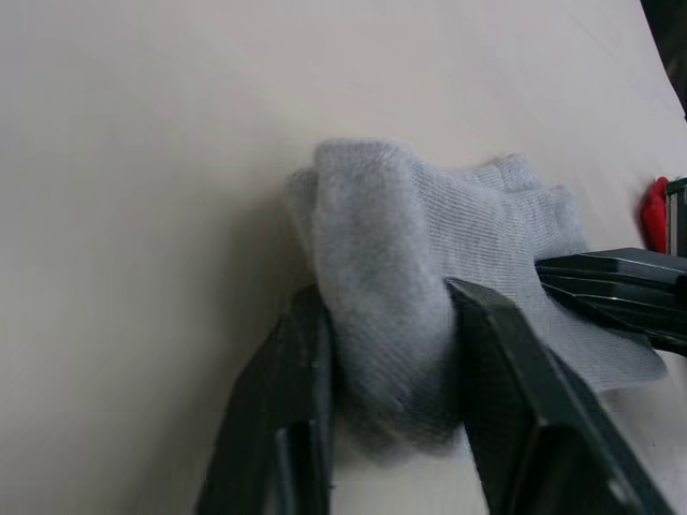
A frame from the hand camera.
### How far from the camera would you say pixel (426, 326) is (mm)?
Approximately 71 millimetres.

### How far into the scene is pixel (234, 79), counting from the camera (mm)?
Approximately 103 millimetres.

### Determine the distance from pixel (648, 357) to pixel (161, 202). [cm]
Approximately 17.7 centimetres.

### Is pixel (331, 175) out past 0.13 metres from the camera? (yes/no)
No.

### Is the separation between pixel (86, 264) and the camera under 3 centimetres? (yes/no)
No.

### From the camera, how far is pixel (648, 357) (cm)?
Approximately 15.9 centimetres.

